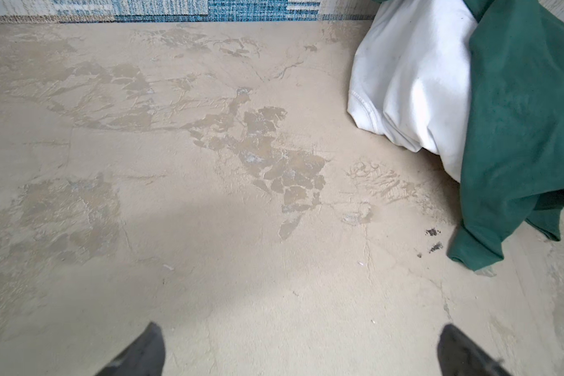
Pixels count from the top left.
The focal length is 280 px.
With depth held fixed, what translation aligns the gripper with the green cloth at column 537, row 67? Right 10.7 inches, up 2.0 inches.
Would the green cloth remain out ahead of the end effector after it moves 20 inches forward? No.
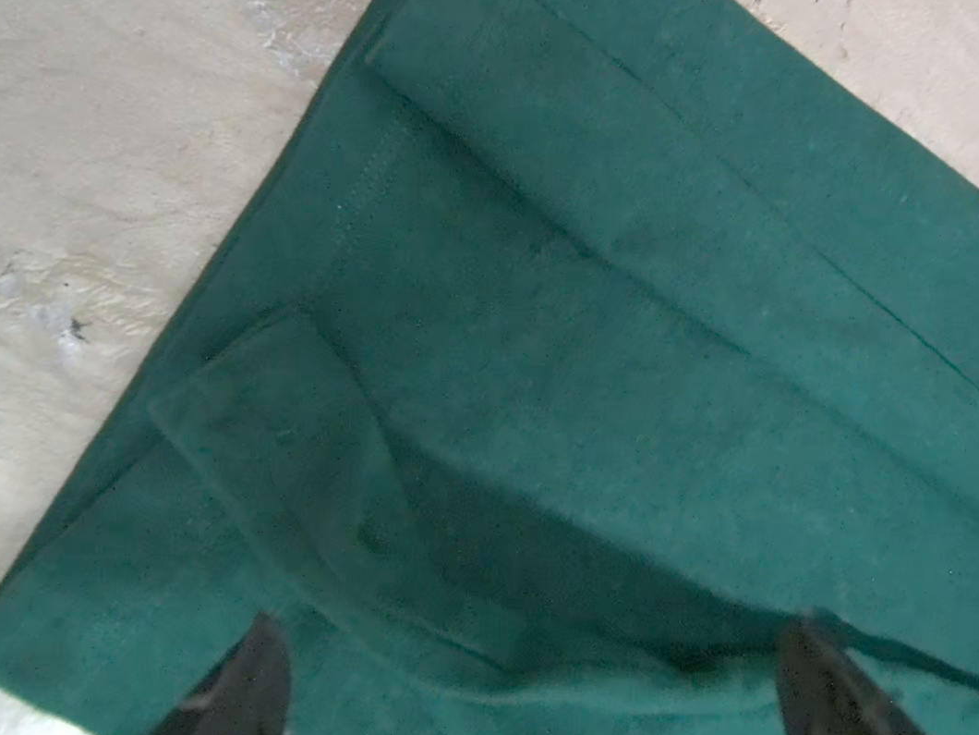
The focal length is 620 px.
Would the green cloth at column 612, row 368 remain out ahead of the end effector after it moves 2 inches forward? Yes.
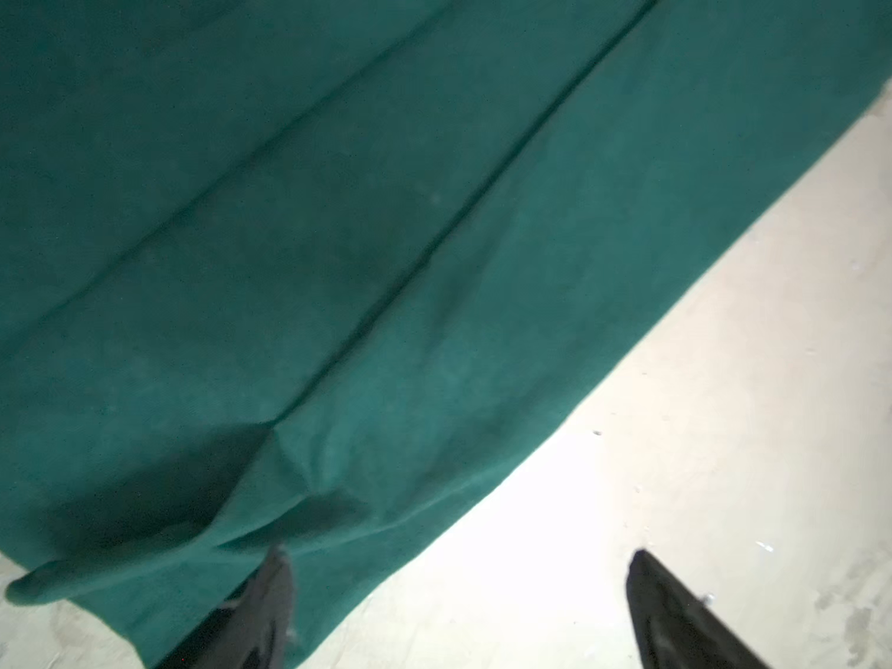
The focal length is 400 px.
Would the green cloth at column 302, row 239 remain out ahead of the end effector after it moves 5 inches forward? No.
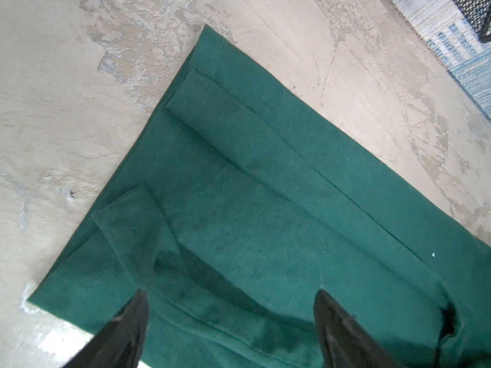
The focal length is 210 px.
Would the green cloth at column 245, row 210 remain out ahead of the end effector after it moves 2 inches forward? Yes.
